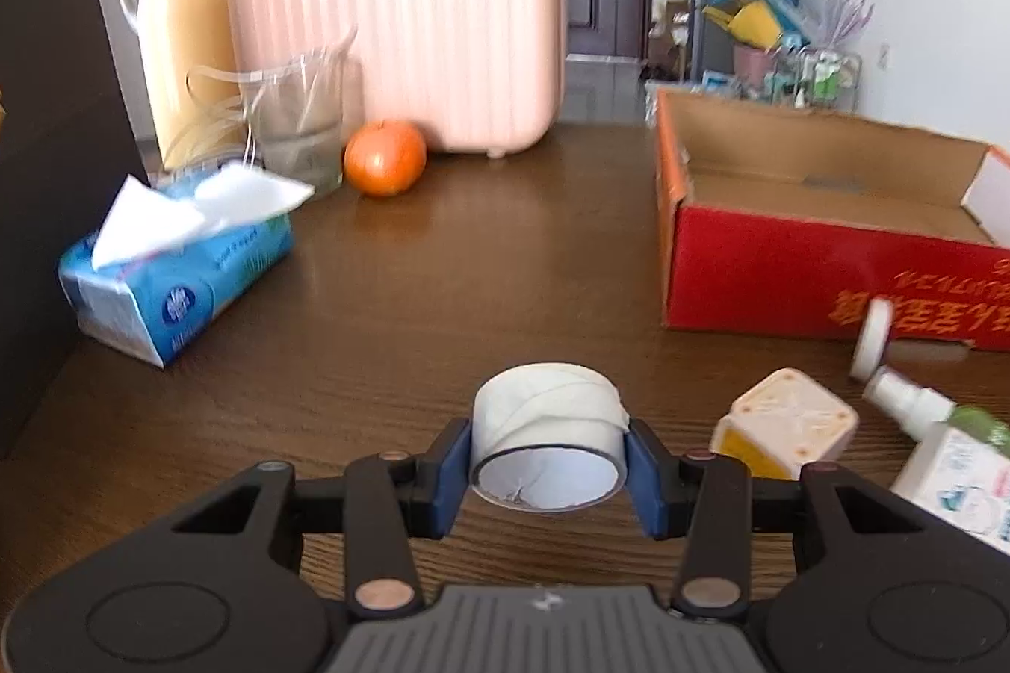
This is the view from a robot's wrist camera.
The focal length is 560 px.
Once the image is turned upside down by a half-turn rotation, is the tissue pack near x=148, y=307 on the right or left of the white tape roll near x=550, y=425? Right
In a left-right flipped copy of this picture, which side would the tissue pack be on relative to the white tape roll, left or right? Right
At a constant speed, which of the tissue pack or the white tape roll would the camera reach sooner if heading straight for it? The white tape roll
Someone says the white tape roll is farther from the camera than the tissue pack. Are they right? No
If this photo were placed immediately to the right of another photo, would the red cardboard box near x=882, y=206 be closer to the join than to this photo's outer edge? No
